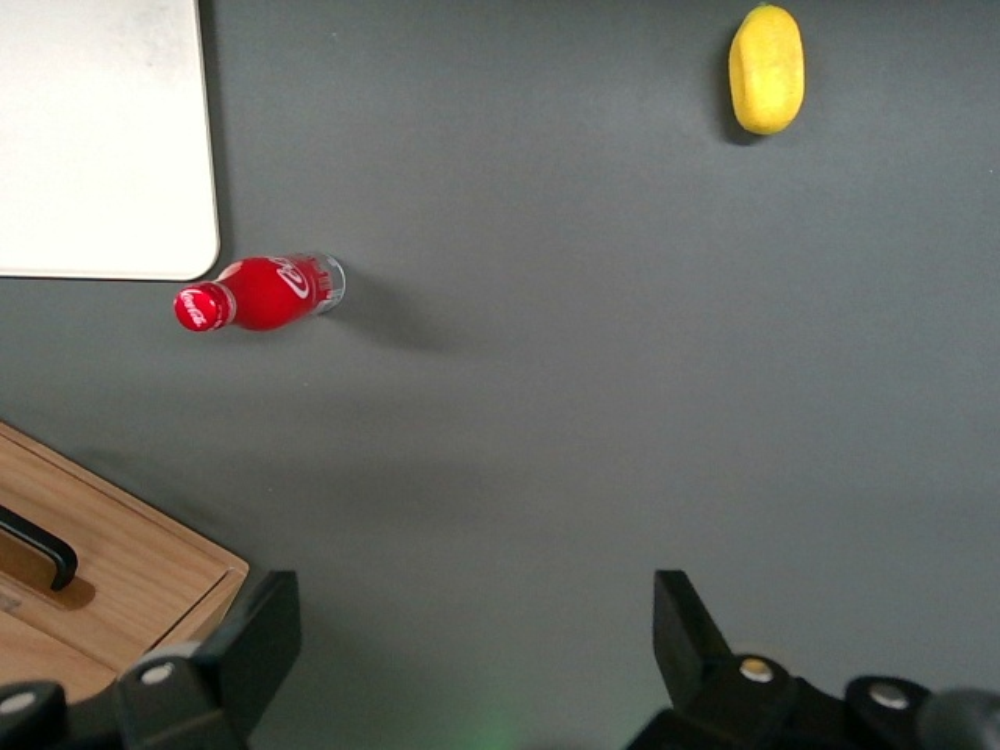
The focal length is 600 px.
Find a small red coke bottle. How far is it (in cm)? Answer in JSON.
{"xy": [258, 294], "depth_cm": 38.6}
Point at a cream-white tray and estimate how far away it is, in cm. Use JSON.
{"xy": [103, 141], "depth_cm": 49.6}
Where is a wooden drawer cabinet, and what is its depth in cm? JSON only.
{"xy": [94, 563], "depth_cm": 48.3}
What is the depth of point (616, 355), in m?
0.518
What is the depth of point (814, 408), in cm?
52.1
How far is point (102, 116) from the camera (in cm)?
49.1
